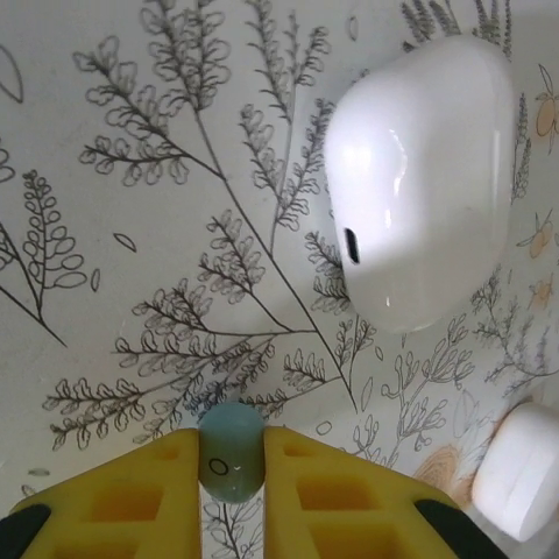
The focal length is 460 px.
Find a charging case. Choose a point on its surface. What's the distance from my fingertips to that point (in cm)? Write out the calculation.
Where the fingertips would meet: pixel (230, 452), depth ≈ 9.3 cm
Charging case: pixel (419, 140), depth ≈ 7.8 cm
Ahead = object depth - fingertip depth = 7.8 - 9.3 = -1.5 cm
Right of the fingertips ≈ 3.3 cm
Down from the fingertips ≈ -6.0 cm
Total distance = √(ahead² + right² + down²) = √((-1.5)² + 3.3² + (-6.0)²) = 7.0 cm
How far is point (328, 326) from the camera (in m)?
0.113
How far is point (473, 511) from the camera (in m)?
0.224
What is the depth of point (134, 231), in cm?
7.6
